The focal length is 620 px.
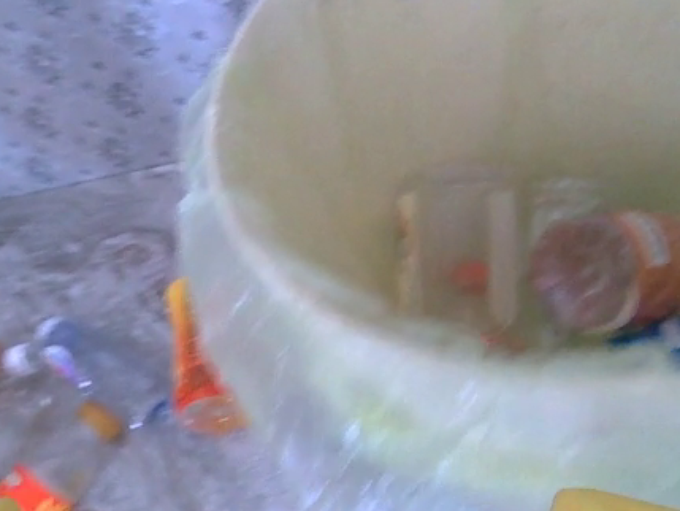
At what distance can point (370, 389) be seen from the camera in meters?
0.164

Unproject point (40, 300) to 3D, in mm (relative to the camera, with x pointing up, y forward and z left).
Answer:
(-50, 654, 331)

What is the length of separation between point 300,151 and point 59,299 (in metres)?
0.473

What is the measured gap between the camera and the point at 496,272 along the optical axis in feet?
1.229

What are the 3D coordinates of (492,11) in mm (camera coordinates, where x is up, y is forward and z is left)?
(126, 336, -78)

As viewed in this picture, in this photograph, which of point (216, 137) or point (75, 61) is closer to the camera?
point (216, 137)

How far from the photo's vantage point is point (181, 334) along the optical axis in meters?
0.490

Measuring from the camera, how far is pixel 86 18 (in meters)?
0.567

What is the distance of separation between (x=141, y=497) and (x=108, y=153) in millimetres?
408

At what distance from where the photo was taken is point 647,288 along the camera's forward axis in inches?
11.02

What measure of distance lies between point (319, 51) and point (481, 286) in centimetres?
17.4

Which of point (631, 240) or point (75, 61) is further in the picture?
point (75, 61)

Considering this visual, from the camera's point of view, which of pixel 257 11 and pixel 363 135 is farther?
pixel 363 135

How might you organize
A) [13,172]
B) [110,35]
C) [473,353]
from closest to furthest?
[473,353]
[110,35]
[13,172]

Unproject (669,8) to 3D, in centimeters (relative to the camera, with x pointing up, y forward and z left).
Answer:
(12.1, 32.7, -16.1)

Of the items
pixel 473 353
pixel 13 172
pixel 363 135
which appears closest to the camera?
pixel 473 353

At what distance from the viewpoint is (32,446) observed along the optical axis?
0.544 metres

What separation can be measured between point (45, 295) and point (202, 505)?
32.9cm

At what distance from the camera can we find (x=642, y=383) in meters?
0.134

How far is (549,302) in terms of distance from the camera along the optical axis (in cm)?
30.7

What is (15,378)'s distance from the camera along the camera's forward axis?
1.872ft

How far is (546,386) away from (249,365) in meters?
0.085

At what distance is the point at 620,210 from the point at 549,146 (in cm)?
7.1
